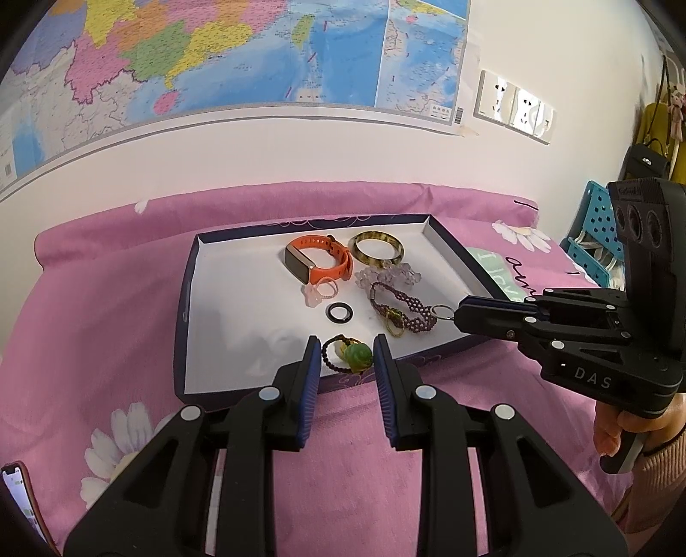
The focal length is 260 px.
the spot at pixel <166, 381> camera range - 16 cm.
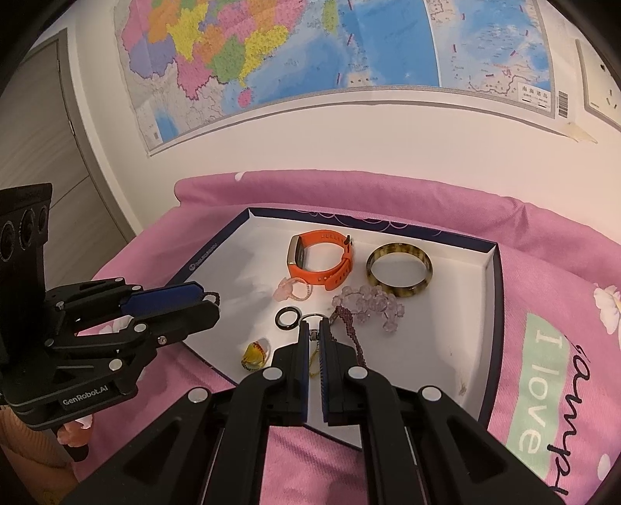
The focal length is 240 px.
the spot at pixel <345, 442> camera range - 11 cm.
